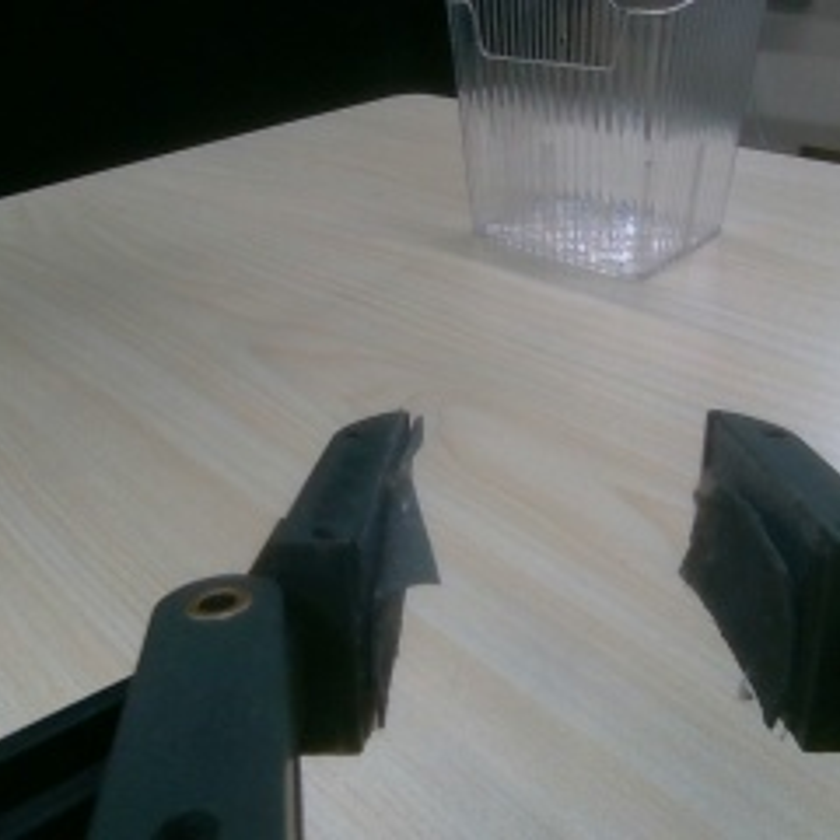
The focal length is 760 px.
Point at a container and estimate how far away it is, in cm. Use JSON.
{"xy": [607, 82], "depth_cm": 28.9}
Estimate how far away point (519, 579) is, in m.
0.19
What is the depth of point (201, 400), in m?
0.27
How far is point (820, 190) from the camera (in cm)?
42.0
